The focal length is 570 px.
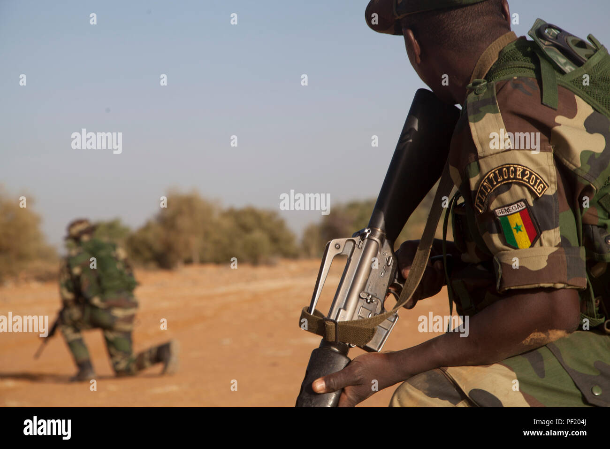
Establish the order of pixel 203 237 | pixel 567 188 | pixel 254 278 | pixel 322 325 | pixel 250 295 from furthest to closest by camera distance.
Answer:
pixel 203 237, pixel 254 278, pixel 250 295, pixel 322 325, pixel 567 188

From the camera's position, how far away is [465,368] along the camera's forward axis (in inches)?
69.2

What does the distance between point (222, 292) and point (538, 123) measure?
1786cm

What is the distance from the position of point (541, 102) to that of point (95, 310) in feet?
23.8

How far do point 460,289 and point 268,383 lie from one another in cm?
561

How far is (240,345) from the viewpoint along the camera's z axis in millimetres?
10406

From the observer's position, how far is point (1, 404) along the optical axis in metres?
6.82

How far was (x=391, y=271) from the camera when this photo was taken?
2.14 meters

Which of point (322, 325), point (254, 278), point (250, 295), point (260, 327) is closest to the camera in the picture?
point (322, 325)

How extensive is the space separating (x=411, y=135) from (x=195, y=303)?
49.0ft

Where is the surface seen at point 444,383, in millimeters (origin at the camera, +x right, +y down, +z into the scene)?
(433, 492, 1766)

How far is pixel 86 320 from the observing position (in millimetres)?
7828

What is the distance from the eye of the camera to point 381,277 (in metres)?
2.12

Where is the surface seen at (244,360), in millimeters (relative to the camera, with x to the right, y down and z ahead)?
(-954, 2157, 9000)

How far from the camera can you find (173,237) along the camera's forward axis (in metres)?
29.8

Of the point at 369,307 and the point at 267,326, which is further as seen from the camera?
the point at 267,326

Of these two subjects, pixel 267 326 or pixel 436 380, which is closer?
pixel 436 380

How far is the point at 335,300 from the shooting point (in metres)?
2.06

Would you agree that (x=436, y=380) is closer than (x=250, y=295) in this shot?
Yes

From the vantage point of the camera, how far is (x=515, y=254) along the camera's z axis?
159cm

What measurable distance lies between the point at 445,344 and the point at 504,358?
19cm

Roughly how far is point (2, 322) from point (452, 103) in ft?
45.9

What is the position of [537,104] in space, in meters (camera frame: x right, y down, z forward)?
(0.66, -0.34, 1.61)
